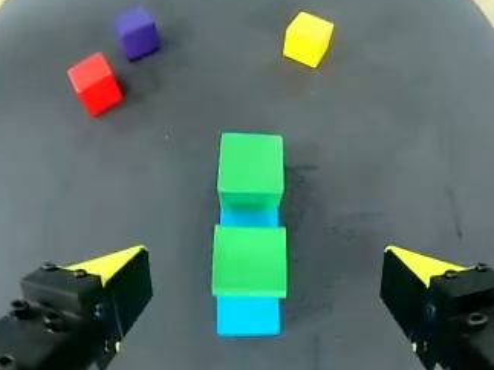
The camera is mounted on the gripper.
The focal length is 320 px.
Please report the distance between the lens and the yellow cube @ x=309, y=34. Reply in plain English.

24.7 cm.

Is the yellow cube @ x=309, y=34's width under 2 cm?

no

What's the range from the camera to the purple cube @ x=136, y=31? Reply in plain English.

Close to 23.4 cm.

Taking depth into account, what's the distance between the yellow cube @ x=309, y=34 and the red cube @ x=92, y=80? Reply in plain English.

Close to 16.9 cm.

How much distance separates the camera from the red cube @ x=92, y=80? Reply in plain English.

I'd estimate 20.1 cm.

